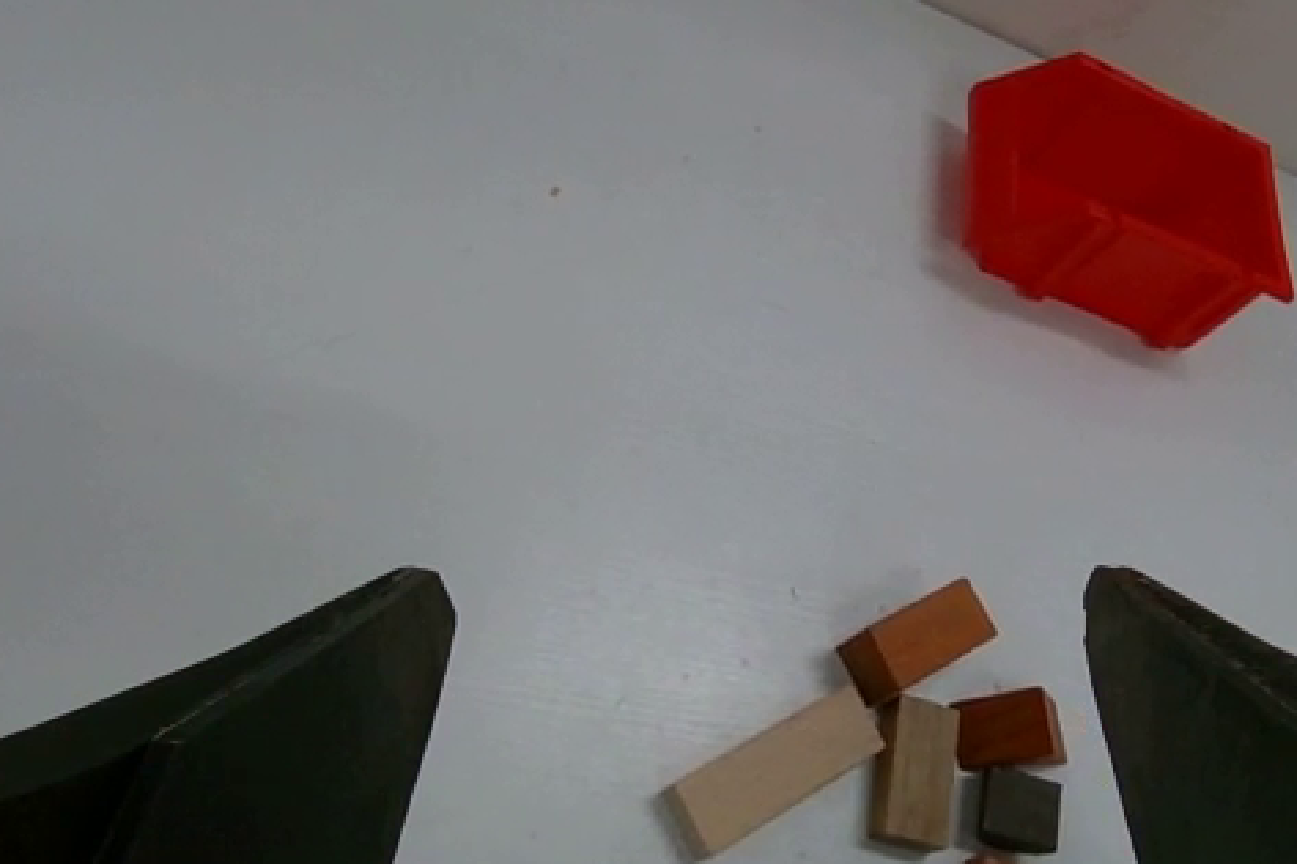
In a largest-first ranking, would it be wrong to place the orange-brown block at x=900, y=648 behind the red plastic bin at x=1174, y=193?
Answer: No.
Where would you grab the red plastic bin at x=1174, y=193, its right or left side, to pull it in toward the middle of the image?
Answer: Left.
